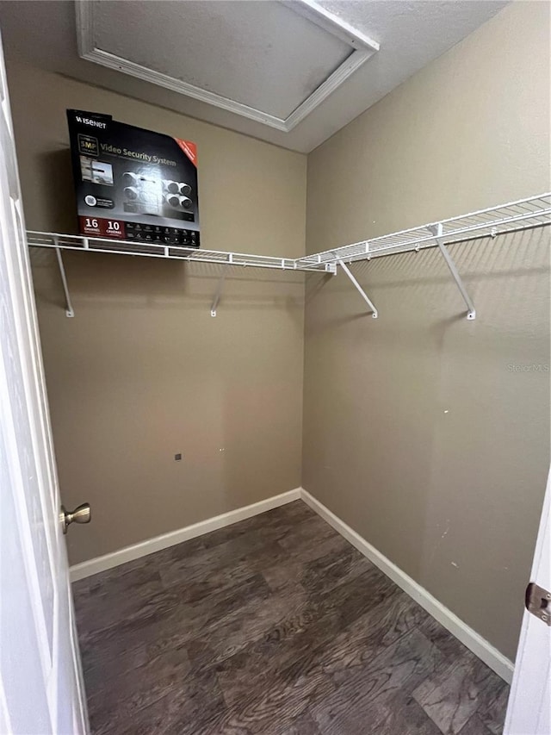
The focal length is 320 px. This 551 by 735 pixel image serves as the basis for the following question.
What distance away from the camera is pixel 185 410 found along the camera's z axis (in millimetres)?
1964

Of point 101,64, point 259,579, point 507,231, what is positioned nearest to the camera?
point 507,231

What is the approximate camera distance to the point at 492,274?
124 centimetres

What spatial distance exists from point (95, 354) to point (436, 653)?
2.12 m

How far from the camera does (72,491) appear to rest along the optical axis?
1694 mm

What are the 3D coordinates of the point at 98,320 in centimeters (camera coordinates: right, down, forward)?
(-91, -24, 166)

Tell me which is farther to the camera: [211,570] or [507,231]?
[211,570]

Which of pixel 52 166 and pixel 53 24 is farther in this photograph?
pixel 52 166

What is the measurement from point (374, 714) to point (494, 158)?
212 cm

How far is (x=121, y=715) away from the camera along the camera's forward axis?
47.4 inches

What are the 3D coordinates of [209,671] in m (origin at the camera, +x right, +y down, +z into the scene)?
(-0.27, 1.27, 1.34)

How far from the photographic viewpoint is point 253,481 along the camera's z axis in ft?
7.54

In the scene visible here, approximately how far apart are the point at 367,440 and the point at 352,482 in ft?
1.09

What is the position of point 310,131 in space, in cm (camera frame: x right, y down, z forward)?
(20, -135, 185)

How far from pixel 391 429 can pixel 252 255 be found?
1246mm

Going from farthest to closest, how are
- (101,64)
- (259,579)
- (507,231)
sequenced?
(259,579) > (101,64) > (507,231)

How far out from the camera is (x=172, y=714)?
121 centimetres

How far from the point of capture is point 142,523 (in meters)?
1.93

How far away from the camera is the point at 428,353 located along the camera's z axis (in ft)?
4.93

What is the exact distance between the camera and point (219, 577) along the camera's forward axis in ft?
5.92

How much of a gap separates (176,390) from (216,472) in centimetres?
63

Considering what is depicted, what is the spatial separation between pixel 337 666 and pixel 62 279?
2090mm

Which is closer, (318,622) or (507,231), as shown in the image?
(507,231)
